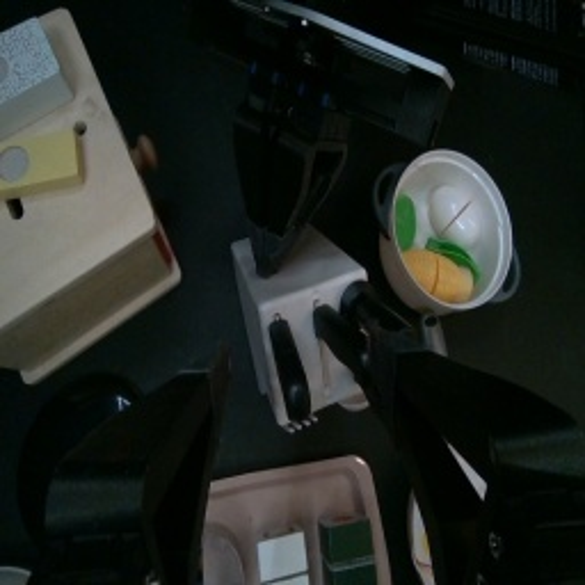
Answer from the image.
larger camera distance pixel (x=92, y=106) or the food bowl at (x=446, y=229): the food bowl at (x=446, y=229)
